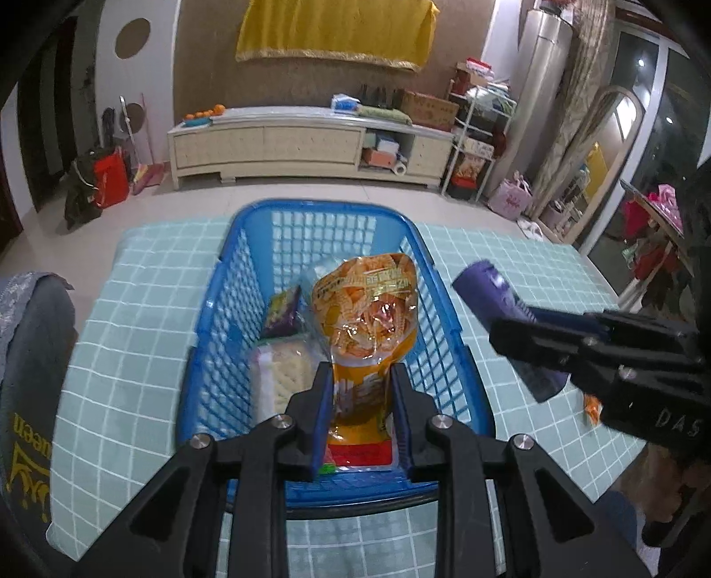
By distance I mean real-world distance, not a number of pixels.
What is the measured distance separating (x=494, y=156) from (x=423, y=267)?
173.2 cm

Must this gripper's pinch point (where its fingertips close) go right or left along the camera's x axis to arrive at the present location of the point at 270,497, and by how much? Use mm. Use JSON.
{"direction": "left", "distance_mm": 20}

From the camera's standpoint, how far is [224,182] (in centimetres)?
133.4

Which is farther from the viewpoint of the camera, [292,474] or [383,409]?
[383,409]

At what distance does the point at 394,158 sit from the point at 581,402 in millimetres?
1557

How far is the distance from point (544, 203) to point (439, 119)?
105.9cm

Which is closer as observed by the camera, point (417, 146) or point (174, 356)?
point (174, 356)

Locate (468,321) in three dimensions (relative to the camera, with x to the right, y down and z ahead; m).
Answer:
(0.151, 0.032, 0.361)

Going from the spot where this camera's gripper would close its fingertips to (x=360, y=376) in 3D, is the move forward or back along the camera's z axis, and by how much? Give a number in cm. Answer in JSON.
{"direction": "back", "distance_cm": 1.9}

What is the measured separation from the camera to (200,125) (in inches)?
41.29

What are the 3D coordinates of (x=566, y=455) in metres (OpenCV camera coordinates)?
(0.270, 0.205, 0.233)

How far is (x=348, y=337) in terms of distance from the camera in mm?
117

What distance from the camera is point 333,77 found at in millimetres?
1265

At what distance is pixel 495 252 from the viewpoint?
1.632 feet

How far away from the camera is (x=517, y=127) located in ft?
4.316

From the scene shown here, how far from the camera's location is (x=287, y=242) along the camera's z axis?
28.1cm

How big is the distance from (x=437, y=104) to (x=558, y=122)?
95.7cm

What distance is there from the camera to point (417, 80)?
4.408 ft

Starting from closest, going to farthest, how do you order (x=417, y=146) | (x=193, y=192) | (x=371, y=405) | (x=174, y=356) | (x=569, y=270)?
(x=371, y=405) → (x=174, y=356) → (x=569, y=270) → (x=193, y=192) → (x=417, y=146)

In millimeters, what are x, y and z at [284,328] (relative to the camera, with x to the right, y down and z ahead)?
(-77, 30, 266)

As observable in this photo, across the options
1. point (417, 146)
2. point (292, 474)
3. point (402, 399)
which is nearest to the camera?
point (292, 474)

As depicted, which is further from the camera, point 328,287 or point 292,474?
point 328,287

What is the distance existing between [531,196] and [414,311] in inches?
77.46

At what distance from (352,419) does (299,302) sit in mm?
186

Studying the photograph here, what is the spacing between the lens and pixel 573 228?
57.34 inches

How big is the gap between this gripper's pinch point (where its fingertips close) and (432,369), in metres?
0.091

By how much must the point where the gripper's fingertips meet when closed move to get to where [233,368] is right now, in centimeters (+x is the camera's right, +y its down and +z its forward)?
(-9.5, 1.8, 5.4)
